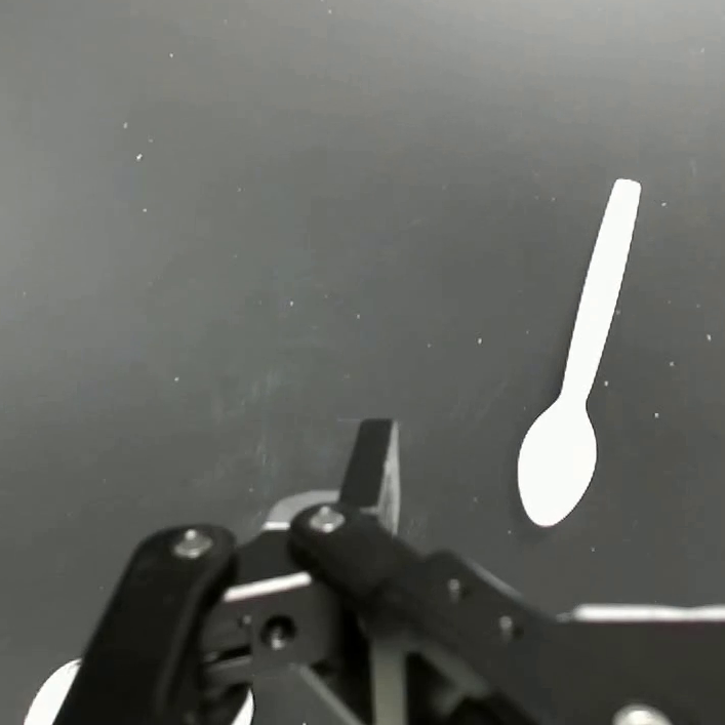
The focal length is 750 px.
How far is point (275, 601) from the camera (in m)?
0.113
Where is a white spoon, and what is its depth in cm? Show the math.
Location: (582, 361)
Endpoints: (538, 525), (636, 182)
Span in the image = sqrt((636 - 538)^2 + (525 - 182)^2) = 357 px
True span: about 15.3 cm
Distance = focal length * true span / span in the image = 750 * 15.3 / 357 = 32.1 cm
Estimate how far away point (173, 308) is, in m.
0.327
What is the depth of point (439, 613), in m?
0.088
